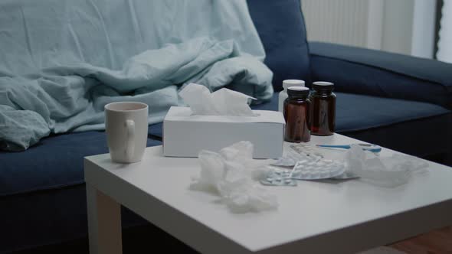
The brown medicine bottle at pixel column 297, row 115: how long? Tell me briefly. -> About 0.4 feet, I think.
How far should the jaws open to grab the crumpled tissue at pixel column 235, row 178? Tell me briefly. -> Best guess: 0.3 feet.
How far into the scene is the blue thermometer at pixel column 348, row 147, counting from the camera? Answer in a sentence. -> It's 6.2 feet away.
Which object is longer along its longest side, the white ceramic mug at pixel column 126, row 130 or the crumpled tissue at pixel column 235, row 178? Tell me briefly. -> Larger one: the crumpled tissue.
What distance separates the brown medicine bottle at pixel column 297, row 115 from the camera? Tell me briefly. -> 6.2 feet.
What's the distance to the crumpled tissue at pixel column 235, row 178 from the camera position? Tell me briefly. -> 5.2 feet, roughly.
